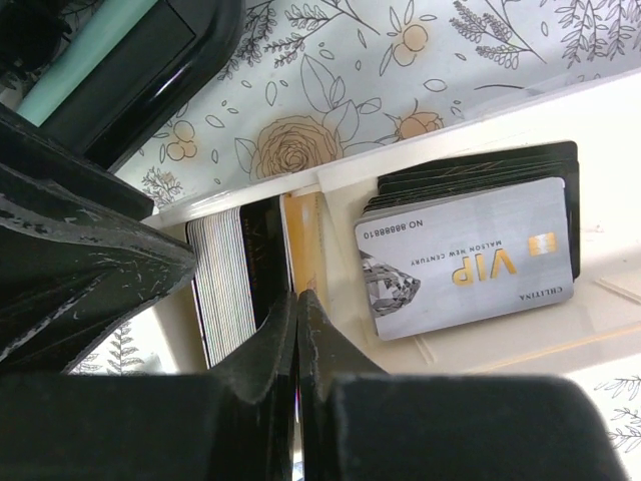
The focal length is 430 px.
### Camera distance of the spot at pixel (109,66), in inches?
5.3 in

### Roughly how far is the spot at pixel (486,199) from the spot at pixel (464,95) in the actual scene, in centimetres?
4.7 cm

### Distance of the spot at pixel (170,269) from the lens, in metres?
0.131 m

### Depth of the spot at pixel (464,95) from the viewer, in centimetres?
19.0 cm

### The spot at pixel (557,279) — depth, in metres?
0.188 m

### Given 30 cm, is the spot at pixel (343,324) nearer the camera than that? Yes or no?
yes

